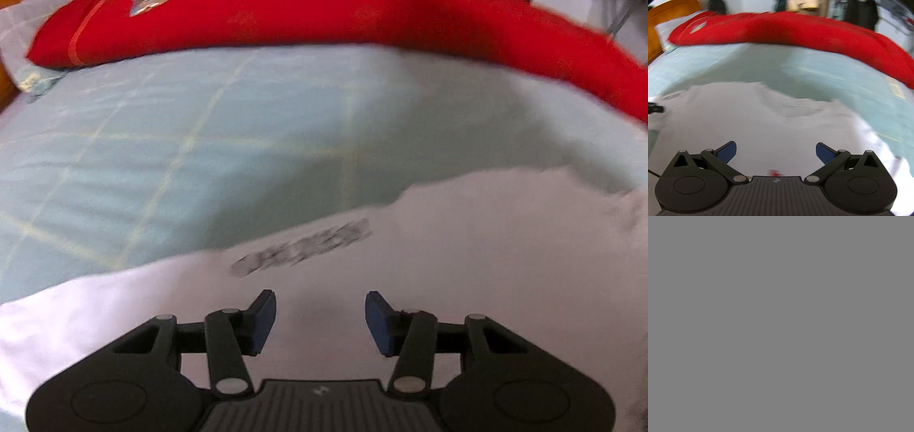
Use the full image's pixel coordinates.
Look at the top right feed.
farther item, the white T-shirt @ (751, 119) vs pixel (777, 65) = pixel (777, 65)
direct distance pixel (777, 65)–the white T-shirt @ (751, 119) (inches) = 8
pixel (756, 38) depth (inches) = 17
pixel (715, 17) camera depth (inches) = 25
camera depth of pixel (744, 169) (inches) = 7
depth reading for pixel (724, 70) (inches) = 13
